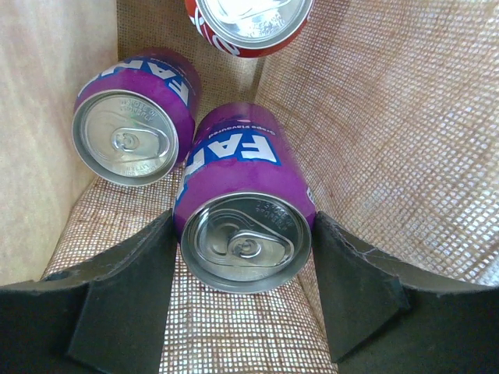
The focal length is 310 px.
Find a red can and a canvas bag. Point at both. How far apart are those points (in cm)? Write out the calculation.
Red can: pixel (249, 19), depth ≈ 14.2 cm
Canvas bag: pixel (374, 117), depth ≈ 14.3 cm
Offset across the image ≈ 7.4 cm
Depth offset = 14.3 - 14.2 = 0.1 cm
Total distance = sqrt(offset across the image^2 + depth offset^2) = sqrt(7.4^2 + 0.1^2) = 7.4 cm
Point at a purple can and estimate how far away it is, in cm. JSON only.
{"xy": [230, 156], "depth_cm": 13.0}
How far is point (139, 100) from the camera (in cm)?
15.1
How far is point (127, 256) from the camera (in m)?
0.09
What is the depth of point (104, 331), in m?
0.07
